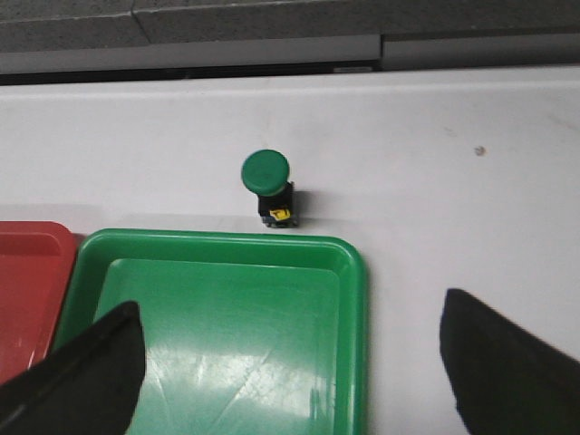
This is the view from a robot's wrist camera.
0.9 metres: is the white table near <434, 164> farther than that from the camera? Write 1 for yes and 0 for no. 0
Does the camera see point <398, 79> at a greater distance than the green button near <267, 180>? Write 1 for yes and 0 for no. 1
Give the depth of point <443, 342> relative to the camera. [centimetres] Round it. Point <443, 342> sits about 11 centimetres away.
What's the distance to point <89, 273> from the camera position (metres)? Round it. 0.39 metres, roughly.
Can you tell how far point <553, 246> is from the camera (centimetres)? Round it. Somewhere near 36 centimetres.
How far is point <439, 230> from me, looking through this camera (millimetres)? Roughly 381 millimetres.
